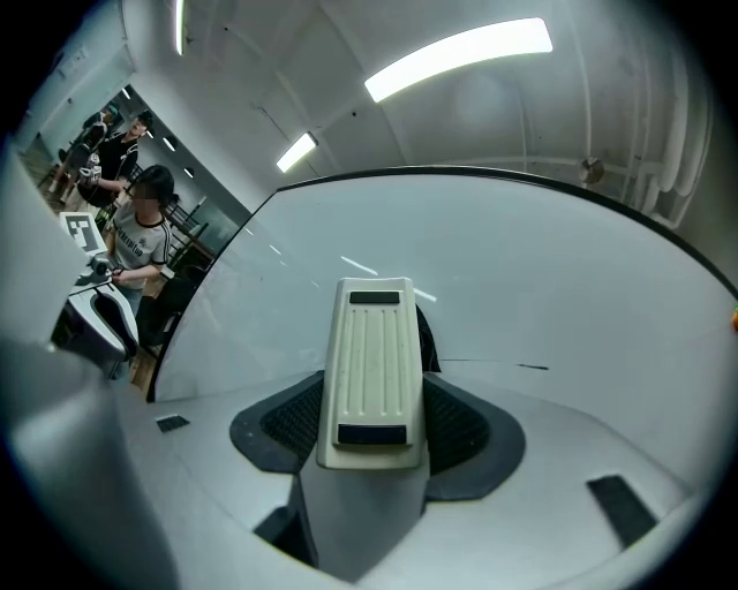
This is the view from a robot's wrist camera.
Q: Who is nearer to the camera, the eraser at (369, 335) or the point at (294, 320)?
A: The eraser at (369, 335).
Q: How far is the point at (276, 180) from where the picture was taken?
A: About 118.9 inches.
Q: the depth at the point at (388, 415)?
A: About 2.9 inches.
